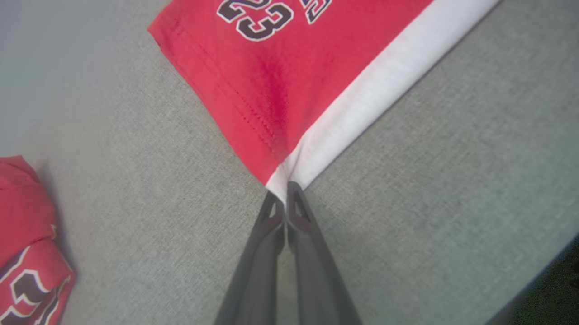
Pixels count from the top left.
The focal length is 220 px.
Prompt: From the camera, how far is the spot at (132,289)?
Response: roughly 12.3 cm

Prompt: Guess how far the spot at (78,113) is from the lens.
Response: roughly 19.3 cm

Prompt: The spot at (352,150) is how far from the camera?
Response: roughly 9.8 cm

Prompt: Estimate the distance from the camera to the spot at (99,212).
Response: roughly 14.6 cm

